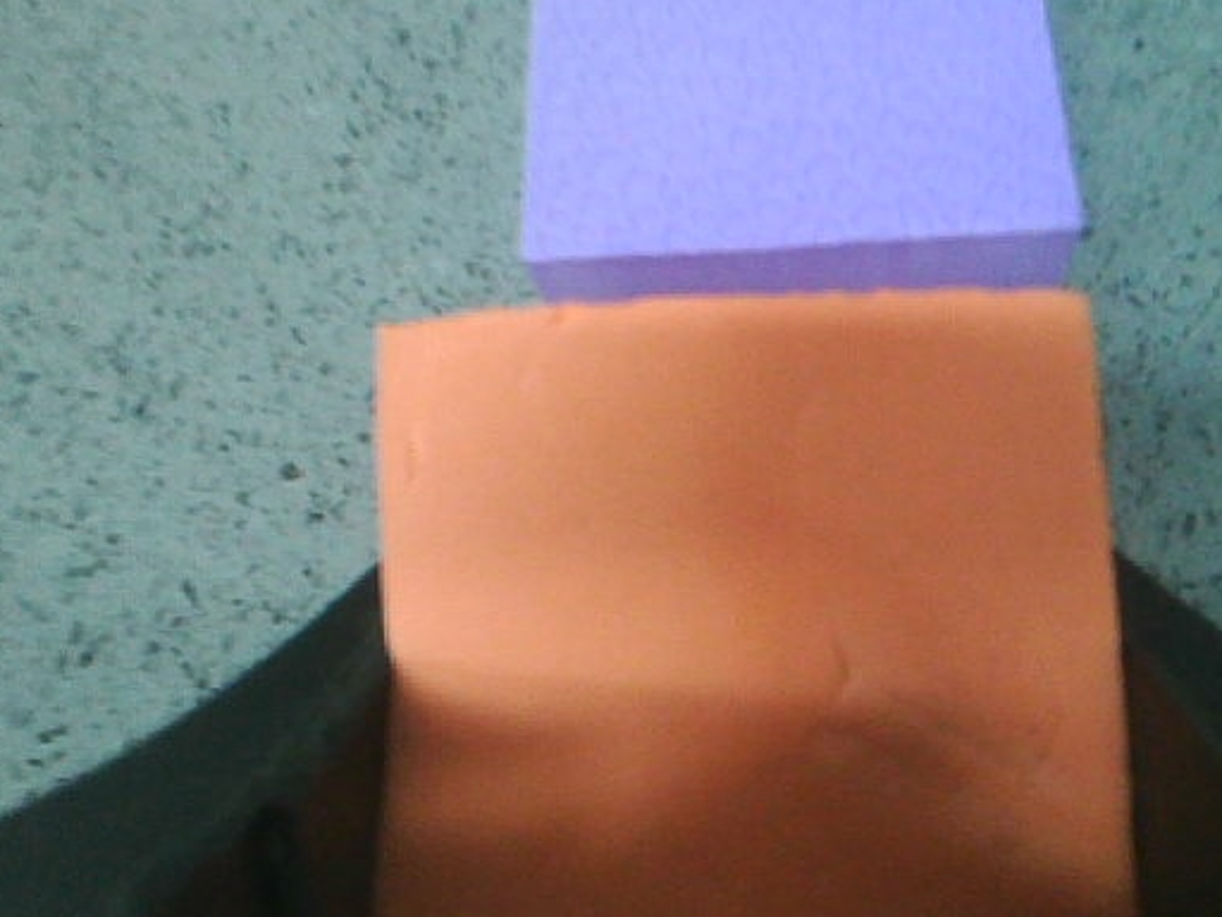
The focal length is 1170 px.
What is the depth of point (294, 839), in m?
0.07
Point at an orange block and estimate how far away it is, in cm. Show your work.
Location: (750, 574)
Edge pixels: (387, 623), (1115, 623)
Size in the image = 1115 - 387 = 728 px
Real size ≈ 5.5 cm
Depth = focal length × real size / size in the image = 1170 × 5.5 / 728 = 8.8 cm
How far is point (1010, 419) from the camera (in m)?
0.09
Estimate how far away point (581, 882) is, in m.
0.09
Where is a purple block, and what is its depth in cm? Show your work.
Location: (798, 84)
Edge pixels: (530, 65), (1050, 49)
Size in the image = √((1050 - 530)² + (65 - 49)²) = 520 px
Real size ≈ 6.0 cm
Depth = focal length × real size / size in the image = 1170 × 6.0 / 520 = 13.5 cm
